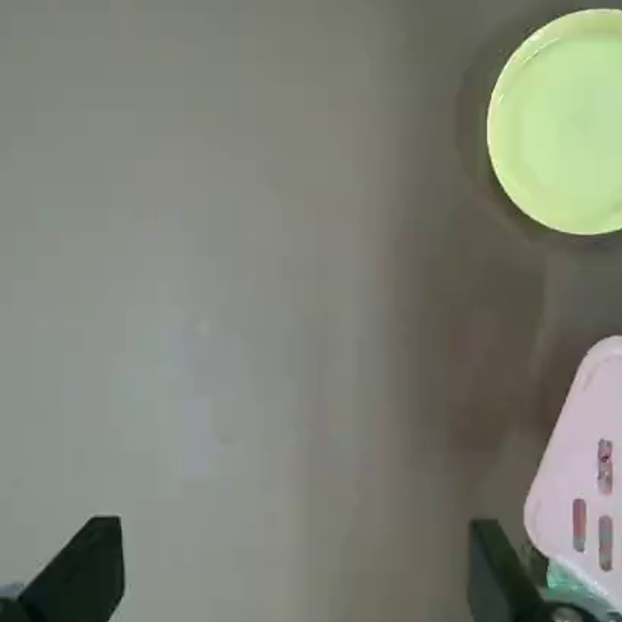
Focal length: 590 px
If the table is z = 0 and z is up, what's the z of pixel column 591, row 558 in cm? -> 21.7 cm.
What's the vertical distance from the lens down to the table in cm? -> 54.5 cm.
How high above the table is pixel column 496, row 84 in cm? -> 1.8 cm.
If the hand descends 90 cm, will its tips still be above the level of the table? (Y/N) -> N.
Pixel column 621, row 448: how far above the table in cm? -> 22.0 cm.
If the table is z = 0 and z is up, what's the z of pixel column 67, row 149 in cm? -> 0.0 cm.
